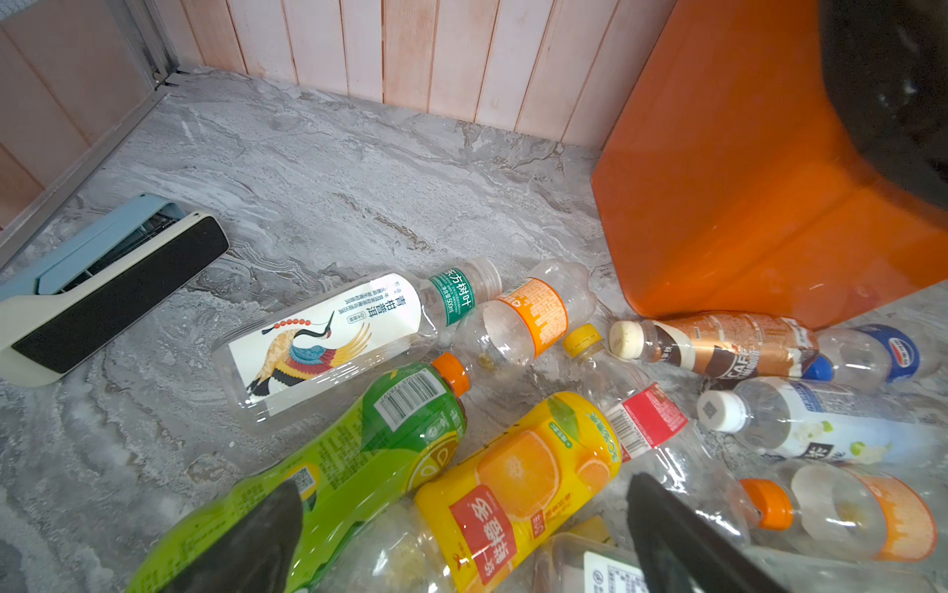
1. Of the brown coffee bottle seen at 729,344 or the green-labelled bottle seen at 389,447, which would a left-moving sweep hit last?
The green-labelled bottle.
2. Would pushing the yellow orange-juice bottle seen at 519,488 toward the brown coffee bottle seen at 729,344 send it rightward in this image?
Yes.
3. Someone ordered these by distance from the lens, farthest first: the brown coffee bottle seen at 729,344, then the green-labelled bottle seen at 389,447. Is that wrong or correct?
Correct.
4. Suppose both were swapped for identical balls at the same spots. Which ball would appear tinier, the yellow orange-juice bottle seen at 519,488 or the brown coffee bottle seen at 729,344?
The brown coffee bottle.
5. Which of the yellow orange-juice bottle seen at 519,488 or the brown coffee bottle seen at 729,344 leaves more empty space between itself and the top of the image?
The yellow orange-juice bottle.
